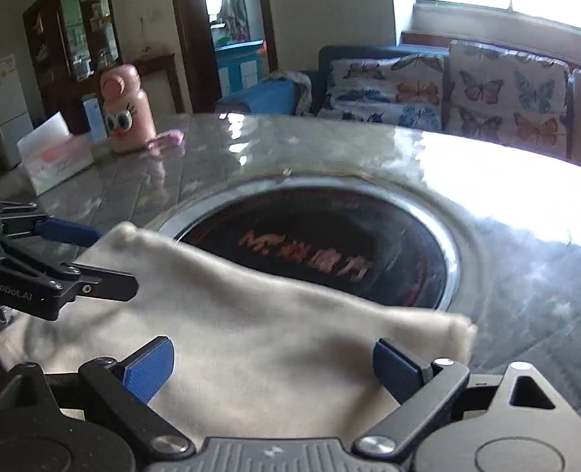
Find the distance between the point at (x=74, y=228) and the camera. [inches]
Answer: 9.2
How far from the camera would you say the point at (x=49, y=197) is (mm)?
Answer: 440
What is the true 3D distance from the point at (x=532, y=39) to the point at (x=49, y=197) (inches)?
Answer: 101.4
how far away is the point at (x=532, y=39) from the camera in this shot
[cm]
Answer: 160.5
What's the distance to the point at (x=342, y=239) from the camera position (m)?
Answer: 0.289
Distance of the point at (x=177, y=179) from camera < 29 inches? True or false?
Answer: true
